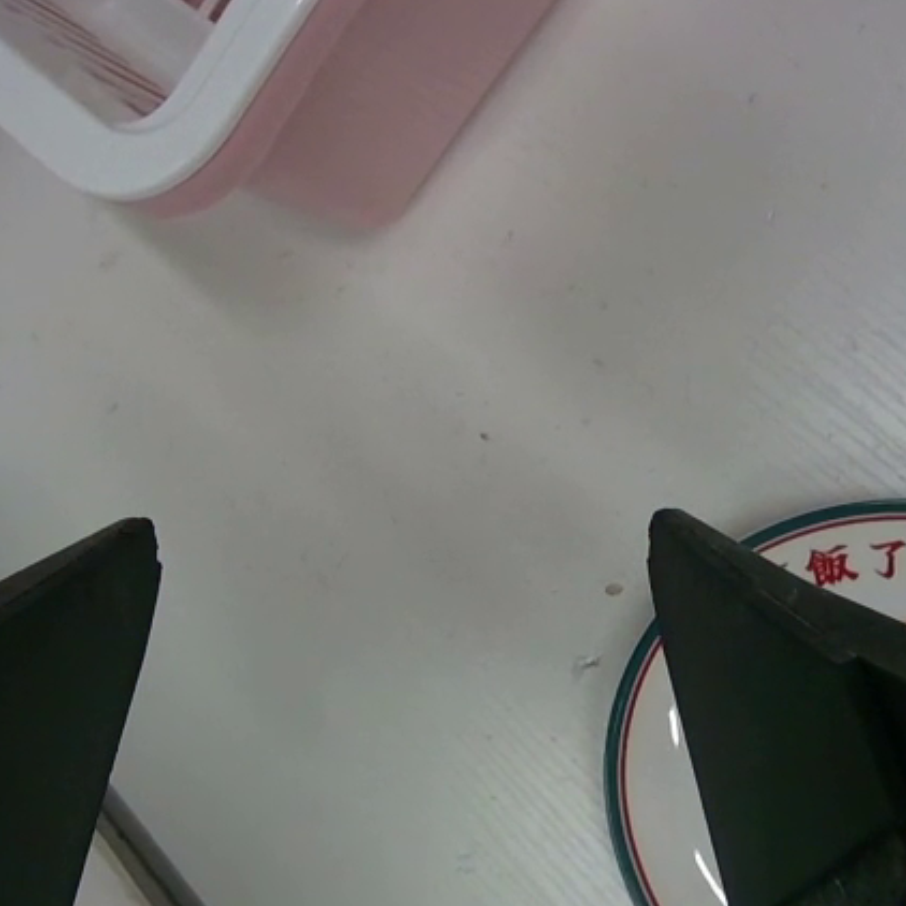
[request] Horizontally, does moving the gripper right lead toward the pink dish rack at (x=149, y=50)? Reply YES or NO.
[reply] NO.
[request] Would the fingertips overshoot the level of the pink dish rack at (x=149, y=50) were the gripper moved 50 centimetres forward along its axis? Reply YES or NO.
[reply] YES.
